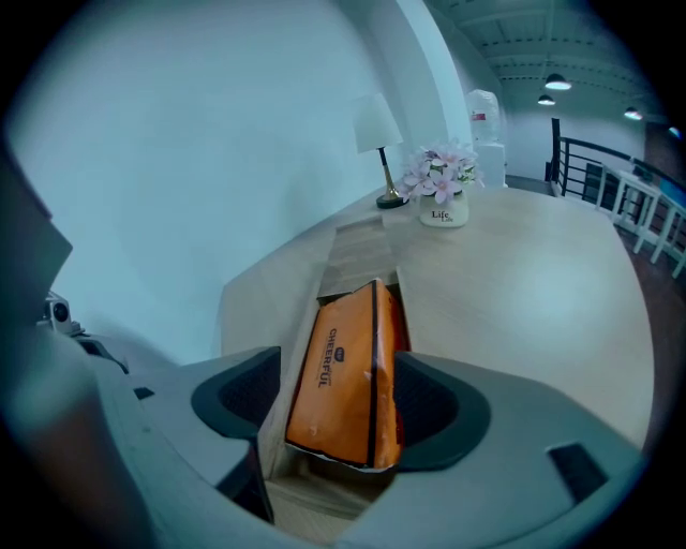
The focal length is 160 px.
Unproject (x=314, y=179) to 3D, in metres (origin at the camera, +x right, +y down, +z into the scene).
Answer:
(-0.107, -0.396, 0.623)

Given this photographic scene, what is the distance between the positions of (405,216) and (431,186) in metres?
0.205

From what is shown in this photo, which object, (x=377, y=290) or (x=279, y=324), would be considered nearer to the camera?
(x=377, y=290)

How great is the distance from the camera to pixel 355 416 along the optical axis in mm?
90

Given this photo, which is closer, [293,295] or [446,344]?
[446,344]

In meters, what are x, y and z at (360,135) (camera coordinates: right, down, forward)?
(0.067, -0.447, 0.430)

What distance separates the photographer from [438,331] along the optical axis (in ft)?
0.628

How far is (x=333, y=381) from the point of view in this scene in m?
0.116

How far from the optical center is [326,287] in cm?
21.9

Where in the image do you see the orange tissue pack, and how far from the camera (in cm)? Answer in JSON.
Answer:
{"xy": [348, 397], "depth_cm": 10.2}

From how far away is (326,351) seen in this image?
5.68 inches

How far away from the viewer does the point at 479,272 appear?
8.96 inches

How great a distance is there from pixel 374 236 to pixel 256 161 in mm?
537

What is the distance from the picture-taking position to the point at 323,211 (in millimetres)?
696

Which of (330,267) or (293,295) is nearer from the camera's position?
(330,267)

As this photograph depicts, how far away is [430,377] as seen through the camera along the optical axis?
5.3cm

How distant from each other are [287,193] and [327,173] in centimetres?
20.1

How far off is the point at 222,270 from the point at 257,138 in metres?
0.515
